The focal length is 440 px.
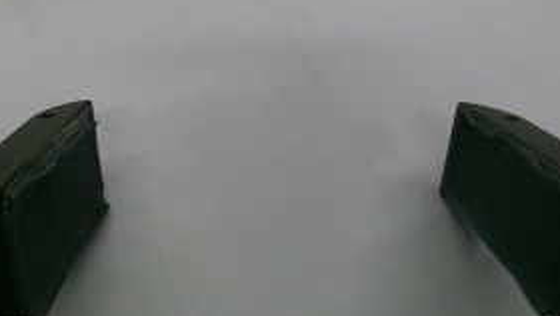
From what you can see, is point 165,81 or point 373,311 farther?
point 165,81

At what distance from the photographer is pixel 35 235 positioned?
0.067m

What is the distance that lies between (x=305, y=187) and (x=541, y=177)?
0.164 feet

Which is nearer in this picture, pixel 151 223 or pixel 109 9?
pixel 151 223

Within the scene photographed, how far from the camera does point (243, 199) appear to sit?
0.343 feet

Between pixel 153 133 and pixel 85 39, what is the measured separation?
4.0 centimetres

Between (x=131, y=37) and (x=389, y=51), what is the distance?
3.04 inches

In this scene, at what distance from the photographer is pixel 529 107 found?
124 millimetres

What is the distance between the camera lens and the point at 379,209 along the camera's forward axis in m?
0.106

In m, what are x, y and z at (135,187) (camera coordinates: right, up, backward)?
(-0.035, -0.007, -0.103)

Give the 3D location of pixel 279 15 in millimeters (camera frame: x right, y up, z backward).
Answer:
(-1, 45, -134)

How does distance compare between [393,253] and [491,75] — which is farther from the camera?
[491,75]

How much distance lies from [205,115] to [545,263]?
8.0cm

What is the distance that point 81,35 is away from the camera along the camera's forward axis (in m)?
0.124

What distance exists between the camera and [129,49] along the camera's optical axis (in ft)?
0.404

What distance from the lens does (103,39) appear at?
0.124 meters

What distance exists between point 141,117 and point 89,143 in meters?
0.028

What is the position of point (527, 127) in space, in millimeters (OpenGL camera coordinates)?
(46, 6, -85)

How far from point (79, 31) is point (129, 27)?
15mm

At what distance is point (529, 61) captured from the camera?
132 millimetres

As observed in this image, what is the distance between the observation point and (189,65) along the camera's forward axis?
12.2 centimetres
